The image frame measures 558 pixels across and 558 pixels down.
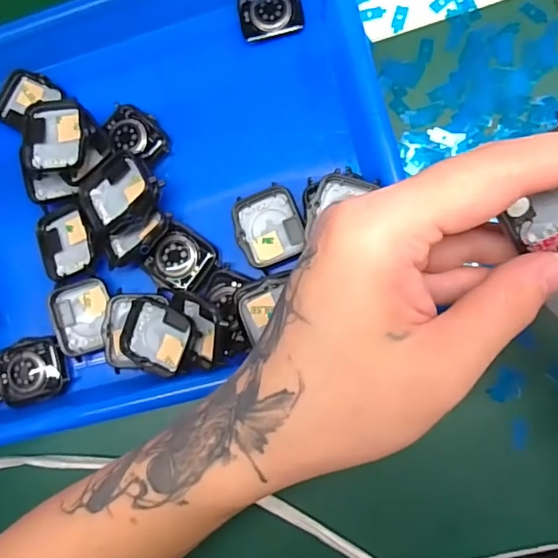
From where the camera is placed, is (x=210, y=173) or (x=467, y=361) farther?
(x=210, y=173)

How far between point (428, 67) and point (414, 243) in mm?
206

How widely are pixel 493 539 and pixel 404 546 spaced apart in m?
0.047

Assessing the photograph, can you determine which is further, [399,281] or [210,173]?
[210,173]

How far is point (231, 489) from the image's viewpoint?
16.7 centimetres

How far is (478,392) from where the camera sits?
28.7cm

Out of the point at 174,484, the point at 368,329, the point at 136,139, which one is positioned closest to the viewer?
the point at 368,329

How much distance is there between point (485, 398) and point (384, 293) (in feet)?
0.570

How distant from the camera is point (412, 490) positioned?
28.6 centimetres

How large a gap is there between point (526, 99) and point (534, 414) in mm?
177

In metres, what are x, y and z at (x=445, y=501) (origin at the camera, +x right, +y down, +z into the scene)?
(0.091, 0.121, 0.281)

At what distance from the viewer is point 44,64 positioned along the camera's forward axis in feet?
1.086

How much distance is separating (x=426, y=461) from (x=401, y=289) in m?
0.177

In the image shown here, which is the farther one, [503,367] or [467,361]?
[503,367]

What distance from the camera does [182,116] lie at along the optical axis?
0.325 metres

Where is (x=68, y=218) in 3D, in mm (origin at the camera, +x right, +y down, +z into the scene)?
(-133, -38, 327)

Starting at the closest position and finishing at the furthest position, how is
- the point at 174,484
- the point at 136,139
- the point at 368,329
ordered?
the point at 368,329
the point at 174,484
the point at 136,139

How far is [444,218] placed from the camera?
0.142 metres

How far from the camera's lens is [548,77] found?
0.296 meters

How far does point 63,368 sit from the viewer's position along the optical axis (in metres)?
0.316

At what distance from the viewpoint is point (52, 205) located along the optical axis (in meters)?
0.323

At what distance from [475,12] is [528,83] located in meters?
0.053

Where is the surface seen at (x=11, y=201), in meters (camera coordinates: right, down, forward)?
(-0.179, -0.052, 0.346)
